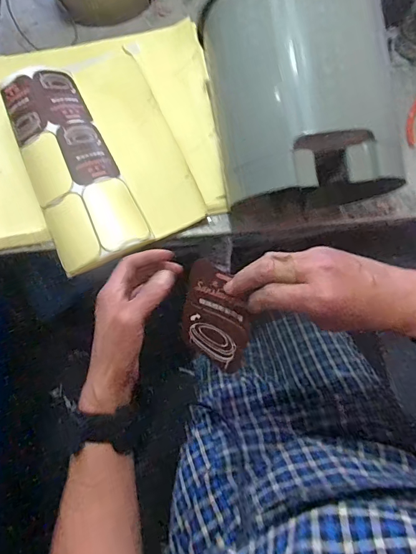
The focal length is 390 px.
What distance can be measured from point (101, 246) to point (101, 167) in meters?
0.125

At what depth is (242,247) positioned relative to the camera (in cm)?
60.3

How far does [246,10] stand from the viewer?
404 mm

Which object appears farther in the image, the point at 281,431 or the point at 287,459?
the point at 281,431

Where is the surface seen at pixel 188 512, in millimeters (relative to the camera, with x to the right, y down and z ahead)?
(-23, 250, 464)

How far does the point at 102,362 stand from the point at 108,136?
0.403 meters

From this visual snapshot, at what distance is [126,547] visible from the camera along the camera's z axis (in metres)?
0.320

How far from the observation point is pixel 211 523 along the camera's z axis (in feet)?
1.445

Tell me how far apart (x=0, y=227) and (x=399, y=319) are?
53.3cm

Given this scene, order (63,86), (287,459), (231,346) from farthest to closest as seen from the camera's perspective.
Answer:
(63,86)
(287,459)
(231,346)

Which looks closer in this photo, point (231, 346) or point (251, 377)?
point (231, 346)

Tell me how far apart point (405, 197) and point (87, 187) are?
18.87 inches

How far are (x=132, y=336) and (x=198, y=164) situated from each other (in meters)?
0.334

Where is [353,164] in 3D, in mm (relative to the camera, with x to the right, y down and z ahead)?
(152, -120, 411)

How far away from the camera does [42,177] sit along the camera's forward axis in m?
0.559

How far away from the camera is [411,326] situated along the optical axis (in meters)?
0.306

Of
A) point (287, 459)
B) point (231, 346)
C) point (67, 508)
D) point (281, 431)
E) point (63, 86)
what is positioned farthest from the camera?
point (63, 86)

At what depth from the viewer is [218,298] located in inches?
14.52

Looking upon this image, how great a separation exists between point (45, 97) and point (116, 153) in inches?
5.51

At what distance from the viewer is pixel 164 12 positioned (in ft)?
2.159

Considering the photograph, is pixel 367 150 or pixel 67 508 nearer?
pixel 67 508

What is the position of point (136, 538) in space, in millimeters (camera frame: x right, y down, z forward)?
(-57, 199, 332)

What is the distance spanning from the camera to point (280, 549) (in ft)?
0.979
